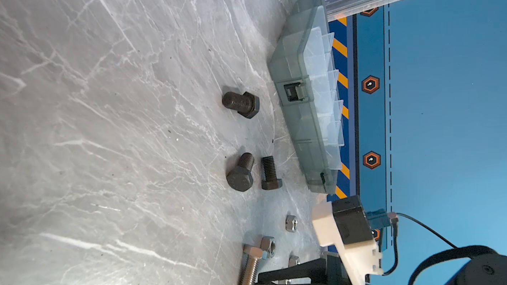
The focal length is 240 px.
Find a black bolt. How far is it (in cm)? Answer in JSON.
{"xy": [272, 183], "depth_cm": 30.9}
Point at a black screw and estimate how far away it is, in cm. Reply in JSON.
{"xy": [243, 103], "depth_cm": 24.9}
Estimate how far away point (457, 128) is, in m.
0.59
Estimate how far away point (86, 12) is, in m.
0.13
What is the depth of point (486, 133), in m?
0.57
